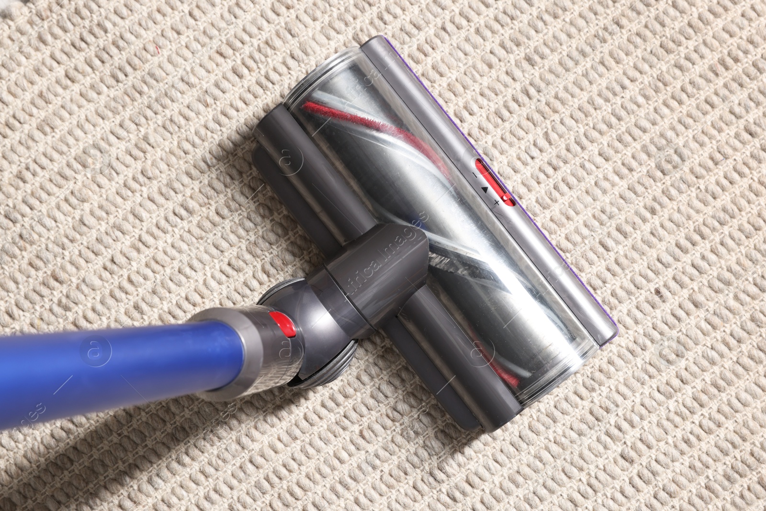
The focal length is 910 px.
The transparent brush cover near <449, 226> — depth? Roughly is fine. Reply in plain English. The camera is 22 inches from the transparent brush cover near <449, 226>.
The ball joint connector near <322, 313> — depth? Roughly is fine. Reply in plain English. The camera is 21 inches from the ball joint connector near <322, 313>.
The surface at <362, 107> — depth? Roughly is fine. Reply in plain English. The camera is 22 inches from the surface at <362, 107>.
The surface at <439, 221> — depth? Roughly is fine. Reply in plain English. The camera is 22 inches from the surface at <439, 221>.
The red slider switch near <493, 184> — depth? Roughly is fine. Reply in plain English. The camera is 23 inches from the red slider switch near <493, 184>.
The purple trim edge — depth? Roughly is fine. Reply in plain English. The camera is 23 inches from the purple trim edge.
i need the depth for the surface at <255, 73>
Roughly is fine. Reply in plain English. It's 24 inches away.
What is the depth value of the surface at <197, 103>? Roughly is fine. Reply in plain English. Close to 24 inches.
